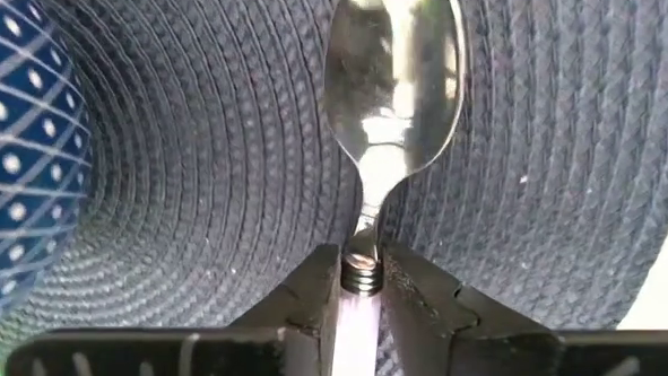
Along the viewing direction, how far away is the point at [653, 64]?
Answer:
approximately 8.2 centimeters
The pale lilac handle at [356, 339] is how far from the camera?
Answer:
approximately 10.1 centimeters
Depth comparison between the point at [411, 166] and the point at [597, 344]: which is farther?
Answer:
the point at [411, 166]
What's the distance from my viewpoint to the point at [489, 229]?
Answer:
approximately 9.5 centimeters
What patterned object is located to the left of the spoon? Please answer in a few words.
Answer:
A blue object with white dots and lines
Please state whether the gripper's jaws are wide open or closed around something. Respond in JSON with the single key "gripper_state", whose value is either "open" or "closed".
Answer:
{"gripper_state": "closed"}
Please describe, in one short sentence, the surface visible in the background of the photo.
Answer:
The surface is a grey woven mat with a curved, braided texture.
